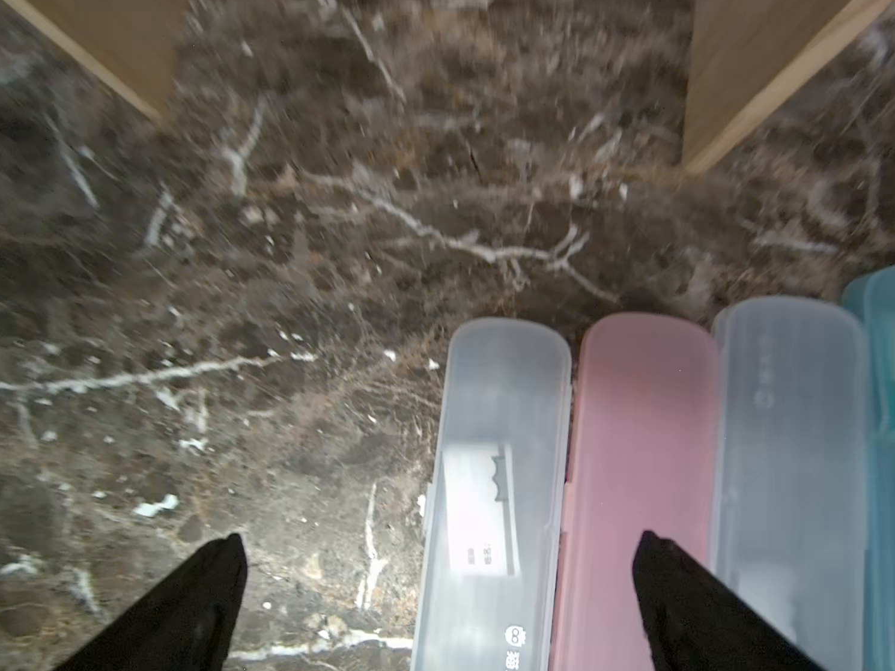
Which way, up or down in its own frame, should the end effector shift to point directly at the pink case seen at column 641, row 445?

down

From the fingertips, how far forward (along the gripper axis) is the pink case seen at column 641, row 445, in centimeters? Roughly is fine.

12

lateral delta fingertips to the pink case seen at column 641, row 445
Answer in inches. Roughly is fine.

right 5

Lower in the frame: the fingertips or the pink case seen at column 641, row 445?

the fingertips

